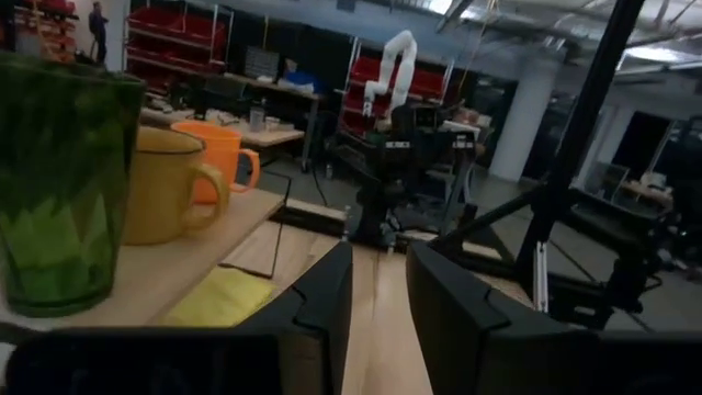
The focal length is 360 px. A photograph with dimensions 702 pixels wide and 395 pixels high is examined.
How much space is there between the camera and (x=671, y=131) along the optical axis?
4.495 meters

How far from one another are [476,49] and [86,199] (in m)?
5.129

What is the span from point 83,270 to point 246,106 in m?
2.268

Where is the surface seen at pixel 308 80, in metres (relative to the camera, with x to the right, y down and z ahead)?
(-0.480, -1.283, 3.799)

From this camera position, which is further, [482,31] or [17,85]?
[482,31]

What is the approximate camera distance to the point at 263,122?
2284 millimetres

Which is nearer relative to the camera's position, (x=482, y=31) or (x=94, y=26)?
(x=94, y=26)

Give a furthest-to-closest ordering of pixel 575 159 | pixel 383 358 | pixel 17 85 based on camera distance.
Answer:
pixel 575 159, pixel 383 358, pixel 17 85

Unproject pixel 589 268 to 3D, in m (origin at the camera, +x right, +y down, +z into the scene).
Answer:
(2.031, 0.584, 3.026)

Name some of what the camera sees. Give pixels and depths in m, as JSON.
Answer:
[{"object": "tumbler", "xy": [60, 187], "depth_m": 0.205}]

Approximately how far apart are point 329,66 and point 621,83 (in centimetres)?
391.2

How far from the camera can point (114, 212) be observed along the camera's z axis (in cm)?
23.7

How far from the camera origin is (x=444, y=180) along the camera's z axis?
2760mm

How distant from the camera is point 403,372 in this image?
1.554ft

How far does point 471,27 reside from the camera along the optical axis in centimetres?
454.4

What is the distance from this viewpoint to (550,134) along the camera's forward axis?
4730mm

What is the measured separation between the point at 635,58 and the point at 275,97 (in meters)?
4.613

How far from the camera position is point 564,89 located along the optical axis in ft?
15.142
